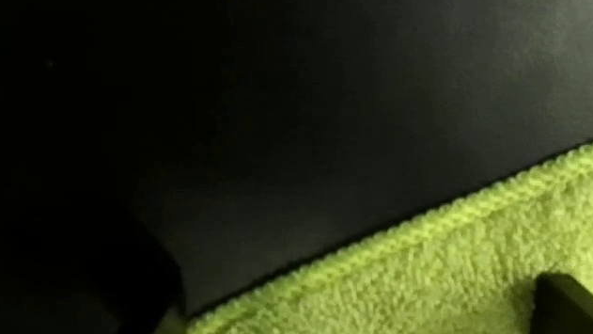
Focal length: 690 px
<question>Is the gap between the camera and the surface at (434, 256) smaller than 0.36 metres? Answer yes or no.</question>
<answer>Yes.</answer>
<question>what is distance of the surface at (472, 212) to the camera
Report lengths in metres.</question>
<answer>0.156 metres.</answer>
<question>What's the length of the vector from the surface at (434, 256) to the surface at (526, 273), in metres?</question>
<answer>0.023 metres.</answer>
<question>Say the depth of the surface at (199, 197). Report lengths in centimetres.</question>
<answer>14.4 centimetres.</answer>
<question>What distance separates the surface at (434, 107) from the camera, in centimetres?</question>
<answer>14.8 centimetres.</answer>
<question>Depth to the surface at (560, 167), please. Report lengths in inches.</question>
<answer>6.2 inches.</answer>
